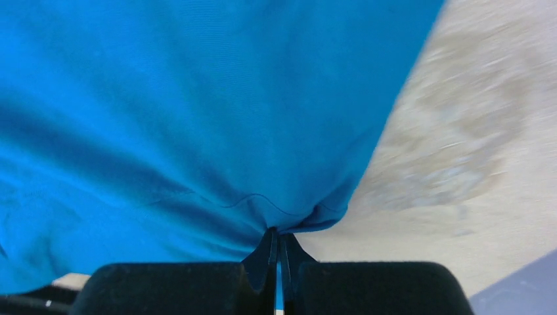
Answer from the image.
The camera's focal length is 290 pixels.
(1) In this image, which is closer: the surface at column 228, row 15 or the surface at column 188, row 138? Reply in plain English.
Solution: I'd say the surface at column 228, row 15.
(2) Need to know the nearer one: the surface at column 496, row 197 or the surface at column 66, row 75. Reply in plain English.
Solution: The closer one is the surface at column 66, row 75.
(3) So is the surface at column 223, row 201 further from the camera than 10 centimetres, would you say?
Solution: Yes.
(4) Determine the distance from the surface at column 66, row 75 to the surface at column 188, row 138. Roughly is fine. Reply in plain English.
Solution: Approximately 5 centimetres.
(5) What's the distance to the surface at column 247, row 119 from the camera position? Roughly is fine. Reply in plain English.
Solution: 11 centimetres, roughly.
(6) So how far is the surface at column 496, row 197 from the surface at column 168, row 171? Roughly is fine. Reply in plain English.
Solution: Around 15 centimetres.
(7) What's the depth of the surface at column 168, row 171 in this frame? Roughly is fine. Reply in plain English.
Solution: Roughly 13 centimetres.
